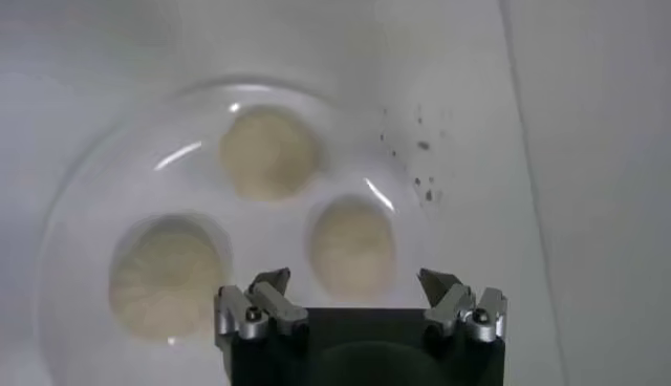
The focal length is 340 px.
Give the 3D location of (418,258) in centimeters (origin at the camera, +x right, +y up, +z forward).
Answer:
(7.9, -6.4, 34.1)

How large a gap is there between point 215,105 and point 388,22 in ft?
0.643

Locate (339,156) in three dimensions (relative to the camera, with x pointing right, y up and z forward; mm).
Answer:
(0, 36, 326)

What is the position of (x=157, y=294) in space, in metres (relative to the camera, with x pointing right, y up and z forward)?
(-0.146, -0.080, 0.275)

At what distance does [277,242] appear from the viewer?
0.306 meters

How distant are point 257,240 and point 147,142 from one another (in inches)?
4.76

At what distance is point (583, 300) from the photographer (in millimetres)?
385

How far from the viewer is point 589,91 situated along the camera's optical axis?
36.7cm

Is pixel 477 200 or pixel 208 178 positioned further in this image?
pixel 477 200

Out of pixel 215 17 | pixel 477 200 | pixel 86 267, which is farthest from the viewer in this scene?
pixel 477 200

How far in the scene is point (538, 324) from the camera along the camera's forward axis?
0.373 metres

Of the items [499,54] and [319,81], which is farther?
[499,54]

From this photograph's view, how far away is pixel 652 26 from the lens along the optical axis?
0.343 meters

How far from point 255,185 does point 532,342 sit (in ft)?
1.104

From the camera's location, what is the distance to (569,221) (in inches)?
15.41

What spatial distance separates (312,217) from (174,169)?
125mm

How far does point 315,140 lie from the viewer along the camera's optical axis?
1.049 ft

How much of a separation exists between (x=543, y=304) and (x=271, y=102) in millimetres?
359

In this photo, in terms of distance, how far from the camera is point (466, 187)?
0.363m

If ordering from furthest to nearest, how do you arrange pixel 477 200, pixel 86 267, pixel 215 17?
pixel 477 200, pixel 215 17, pixel 86 267

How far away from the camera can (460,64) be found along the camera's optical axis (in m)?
0.373

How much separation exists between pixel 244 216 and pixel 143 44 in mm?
170
